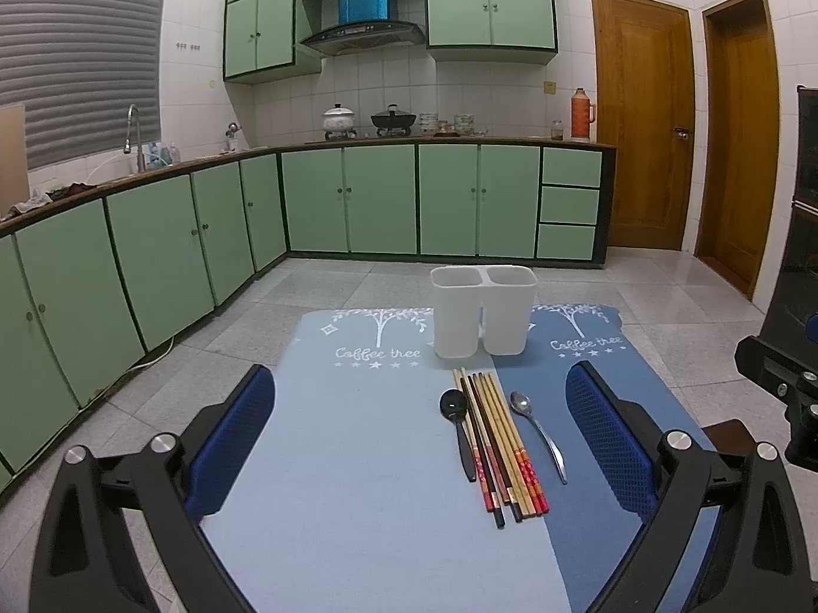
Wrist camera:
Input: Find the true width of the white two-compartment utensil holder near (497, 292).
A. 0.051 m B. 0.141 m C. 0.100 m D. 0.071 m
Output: B
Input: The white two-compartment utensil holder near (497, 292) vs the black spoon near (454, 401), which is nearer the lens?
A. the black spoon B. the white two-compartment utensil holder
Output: A
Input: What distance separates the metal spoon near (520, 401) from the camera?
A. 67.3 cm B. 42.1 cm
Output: B
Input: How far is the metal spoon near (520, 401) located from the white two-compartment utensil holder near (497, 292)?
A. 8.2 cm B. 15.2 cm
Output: B
